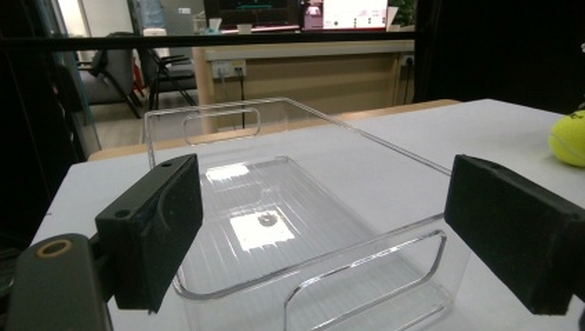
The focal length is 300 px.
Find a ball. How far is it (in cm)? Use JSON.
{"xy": [569, 138], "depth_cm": 34.2}
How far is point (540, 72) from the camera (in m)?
0.895
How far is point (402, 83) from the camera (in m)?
1.886
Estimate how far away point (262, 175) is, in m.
0.358
